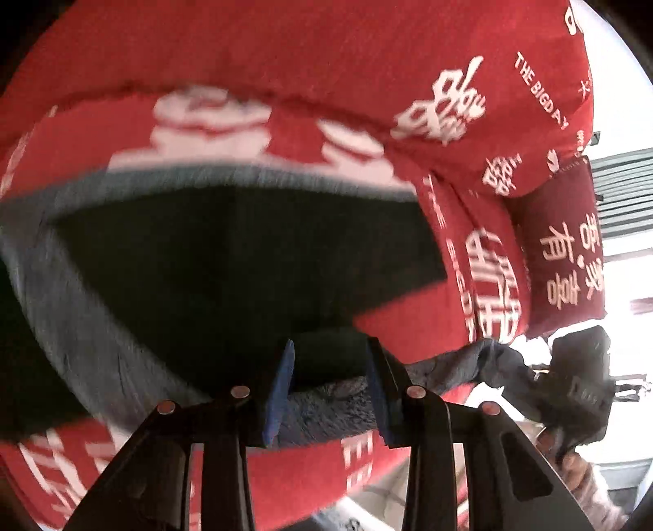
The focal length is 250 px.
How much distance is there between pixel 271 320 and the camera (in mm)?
192

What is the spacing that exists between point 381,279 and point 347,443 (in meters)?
0.175

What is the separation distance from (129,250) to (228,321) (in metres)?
0.091

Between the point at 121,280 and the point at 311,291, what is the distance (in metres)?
0.153

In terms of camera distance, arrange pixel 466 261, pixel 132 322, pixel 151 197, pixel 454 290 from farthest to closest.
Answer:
pixel 466 261, pixel 454 290, pixel 151 197, pixel 132 322

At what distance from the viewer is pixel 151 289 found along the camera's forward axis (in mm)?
141

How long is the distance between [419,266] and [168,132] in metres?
0.324

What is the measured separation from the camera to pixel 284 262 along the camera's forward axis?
208mm

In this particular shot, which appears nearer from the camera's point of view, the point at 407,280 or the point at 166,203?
the point at 166,203

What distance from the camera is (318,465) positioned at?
19.2cm

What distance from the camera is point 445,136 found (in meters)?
0.349

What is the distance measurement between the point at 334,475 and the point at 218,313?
7.75 inches

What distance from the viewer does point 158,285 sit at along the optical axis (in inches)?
5.69

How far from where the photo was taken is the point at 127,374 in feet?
0.390

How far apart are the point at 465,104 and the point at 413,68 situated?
0.139m

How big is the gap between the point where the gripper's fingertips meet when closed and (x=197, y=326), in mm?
94

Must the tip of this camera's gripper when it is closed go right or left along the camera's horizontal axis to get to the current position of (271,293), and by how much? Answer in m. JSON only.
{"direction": "left", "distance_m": 0.045}

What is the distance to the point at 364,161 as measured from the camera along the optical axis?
11.93 inches

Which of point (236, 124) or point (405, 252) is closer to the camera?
point (236, 124)

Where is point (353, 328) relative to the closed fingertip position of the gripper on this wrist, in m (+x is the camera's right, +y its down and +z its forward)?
(0.023, 0.011, 0.099)

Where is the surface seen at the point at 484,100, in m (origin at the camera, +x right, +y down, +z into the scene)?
(0.254, -0.289, 0.274)

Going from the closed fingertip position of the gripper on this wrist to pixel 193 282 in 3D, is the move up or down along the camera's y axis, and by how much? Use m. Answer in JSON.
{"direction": "up", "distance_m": 0.032}

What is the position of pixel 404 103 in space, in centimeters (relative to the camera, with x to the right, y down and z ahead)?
(10.1, -23.1, 26.4)

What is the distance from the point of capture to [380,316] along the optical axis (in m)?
0.256

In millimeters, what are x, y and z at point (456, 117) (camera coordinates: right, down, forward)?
(206, -258, 305)

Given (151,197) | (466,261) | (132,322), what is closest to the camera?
(132,322)

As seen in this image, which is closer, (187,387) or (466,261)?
(187,387)
